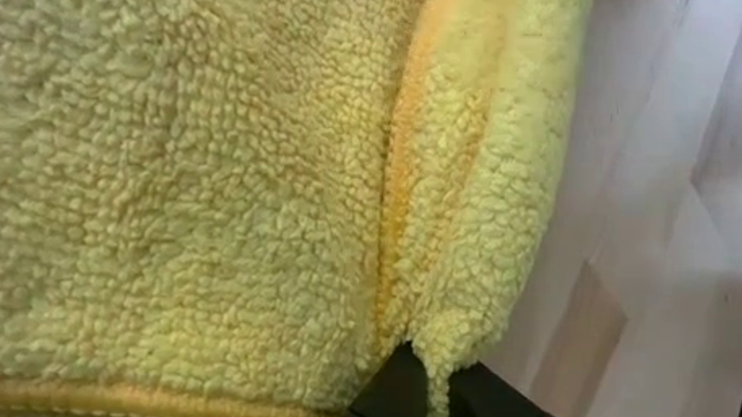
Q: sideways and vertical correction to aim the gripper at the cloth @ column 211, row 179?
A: 4cm left, 4cm up
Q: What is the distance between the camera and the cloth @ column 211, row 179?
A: 8cm
